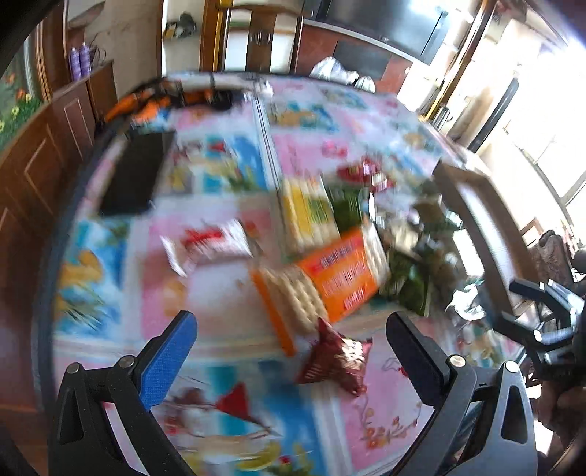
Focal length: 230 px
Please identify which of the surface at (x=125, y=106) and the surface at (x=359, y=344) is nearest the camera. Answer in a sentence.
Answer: Of the surface at (x=125, y=106) and the surface at (x=359, y=344), nearest the camera position is the surface at (x=359, y=344).
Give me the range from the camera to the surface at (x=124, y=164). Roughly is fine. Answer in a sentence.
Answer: The surface at (x=124, y=164) sits 22 centimeters from the camera.
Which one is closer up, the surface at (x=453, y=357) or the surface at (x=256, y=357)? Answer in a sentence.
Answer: In the comparison between the surface at (x=453, y=357) and the surface at (x=256, y=357), the closer to the camera is the surface at (x=453, y=357).
